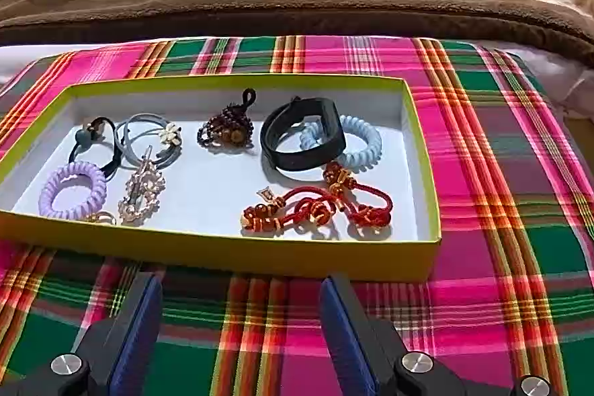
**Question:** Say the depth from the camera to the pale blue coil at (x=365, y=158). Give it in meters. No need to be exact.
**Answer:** roughly 0.25 meters

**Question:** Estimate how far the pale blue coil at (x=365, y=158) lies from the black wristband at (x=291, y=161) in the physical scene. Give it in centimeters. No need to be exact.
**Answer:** roughly 5 centimeters

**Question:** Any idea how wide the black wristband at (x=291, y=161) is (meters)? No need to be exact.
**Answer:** roughly 0.05 meters

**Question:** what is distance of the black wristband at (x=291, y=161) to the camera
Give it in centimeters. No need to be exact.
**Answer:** roughly 25 centimeters

